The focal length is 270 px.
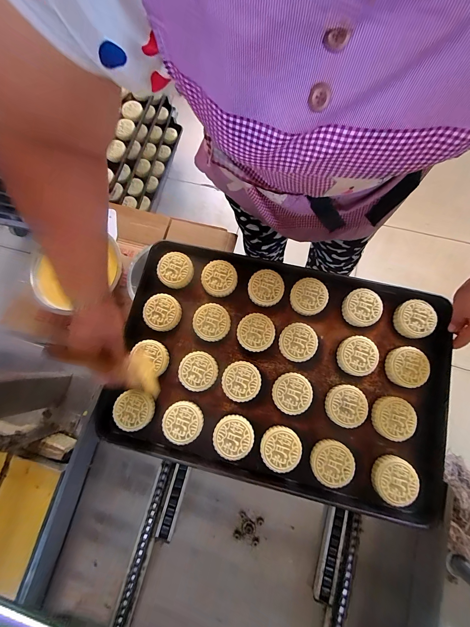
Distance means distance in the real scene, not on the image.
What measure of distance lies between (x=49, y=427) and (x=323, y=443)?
0.532 meters

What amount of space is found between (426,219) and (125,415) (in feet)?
5.265

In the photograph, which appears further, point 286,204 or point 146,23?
point 286,204

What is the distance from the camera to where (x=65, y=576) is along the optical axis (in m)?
0.484

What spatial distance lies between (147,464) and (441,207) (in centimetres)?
165.4

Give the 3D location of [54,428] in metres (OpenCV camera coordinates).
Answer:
(-0.365, 0.231, 0.540)

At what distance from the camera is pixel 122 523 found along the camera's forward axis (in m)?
0.490

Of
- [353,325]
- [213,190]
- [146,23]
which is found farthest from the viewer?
[213,190]

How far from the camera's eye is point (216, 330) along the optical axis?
0.509 m

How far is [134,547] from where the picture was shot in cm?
47.2

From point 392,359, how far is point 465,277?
101.2 centimetres

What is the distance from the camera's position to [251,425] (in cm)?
48.3

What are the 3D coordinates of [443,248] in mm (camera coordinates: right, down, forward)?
(953, -298, 1223)

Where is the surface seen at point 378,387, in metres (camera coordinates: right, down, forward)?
(0.269, 0.138, 0.499)

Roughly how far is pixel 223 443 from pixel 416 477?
0.325 metres

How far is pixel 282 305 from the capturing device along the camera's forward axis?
1.748 ft

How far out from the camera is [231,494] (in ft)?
1.641

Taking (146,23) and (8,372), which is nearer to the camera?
(146,23)

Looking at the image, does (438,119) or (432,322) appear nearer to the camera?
(438,119)

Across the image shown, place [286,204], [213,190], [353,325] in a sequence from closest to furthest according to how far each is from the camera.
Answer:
[286,204], [353,325], [213,190]

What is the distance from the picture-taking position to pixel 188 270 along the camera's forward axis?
53.9cm

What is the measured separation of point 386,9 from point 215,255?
426 mm

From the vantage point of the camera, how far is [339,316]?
527mm
